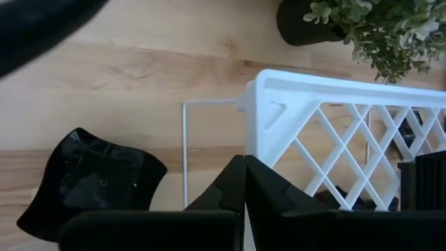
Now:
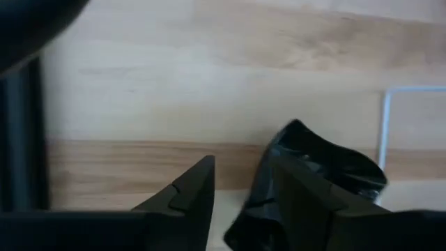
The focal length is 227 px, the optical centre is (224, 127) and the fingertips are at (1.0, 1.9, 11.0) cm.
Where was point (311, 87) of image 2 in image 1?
[119, 103]
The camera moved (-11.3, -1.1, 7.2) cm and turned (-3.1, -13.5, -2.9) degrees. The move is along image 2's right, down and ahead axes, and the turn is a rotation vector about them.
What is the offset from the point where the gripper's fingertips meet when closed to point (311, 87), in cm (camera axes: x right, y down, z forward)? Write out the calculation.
In image 1: (119, 103)
Lens distortion: small
Without the rotation = (119, 103) rotated by (3.1, 13.5, 2.9) degrees = (180, 89)
Shift in x = 180 - 311 = -131 px
Pixels from centre = 180 - 224 = -44 px
Depth = (focal length * move right - pixels from centre * move ahead) / shift = (227 * (-11.3) - (-44) * 7.2) / (-131) = (-2565.1 - (-316.8)) / (-131) = -2248.3 / (-131) = 17.2 cm
Right of the camera = (x - centre x) * depth / focal length = (311 - 224) * 17.2 / 227 = 6.6 cm
Down from the camera = (y - centre y) * depth / focal length = (87 - 127) * 17.2 / 227 = -3.0 cm
From the fingertips = (right, down, depth) - fingertips = (6.6, -3.0, 17.2) - (1.0, 1.9, 11.0) = (5.6, -4.9, 6.2) cm
Between the fingers? no
